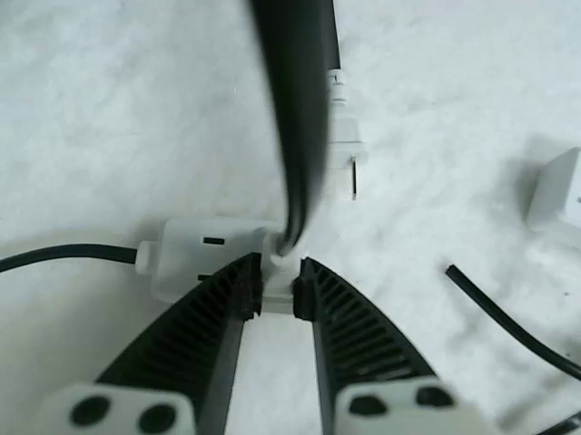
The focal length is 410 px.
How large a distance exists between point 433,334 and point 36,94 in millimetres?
166

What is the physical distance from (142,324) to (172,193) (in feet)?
0.151

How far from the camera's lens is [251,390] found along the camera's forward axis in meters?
0.135

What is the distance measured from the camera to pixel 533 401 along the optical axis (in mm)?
138

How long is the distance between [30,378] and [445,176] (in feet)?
0.517

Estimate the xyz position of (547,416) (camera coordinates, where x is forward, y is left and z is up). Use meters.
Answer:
(0.138, -0.084, -0.067)

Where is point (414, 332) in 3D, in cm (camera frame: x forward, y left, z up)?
(14.1, -4.0, -3.9)

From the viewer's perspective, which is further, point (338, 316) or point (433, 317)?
point (433, 317)

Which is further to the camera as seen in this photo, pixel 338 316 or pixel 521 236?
pixel 521 236

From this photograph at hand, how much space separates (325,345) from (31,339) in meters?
0.102

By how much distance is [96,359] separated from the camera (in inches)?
5.29

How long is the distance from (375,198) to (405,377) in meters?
0.077

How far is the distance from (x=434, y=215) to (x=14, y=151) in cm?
15.2

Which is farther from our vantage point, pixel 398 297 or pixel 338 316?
pixel 398 297

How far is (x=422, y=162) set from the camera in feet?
0.501

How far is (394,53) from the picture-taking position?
16.1 cm

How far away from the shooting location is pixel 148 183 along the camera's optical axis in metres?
0.146

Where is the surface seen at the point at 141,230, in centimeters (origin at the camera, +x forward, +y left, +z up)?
(14.3, 5.5, -0.4)

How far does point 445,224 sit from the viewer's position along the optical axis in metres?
0.148

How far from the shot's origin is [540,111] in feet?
0.524

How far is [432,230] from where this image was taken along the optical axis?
14.8 cm
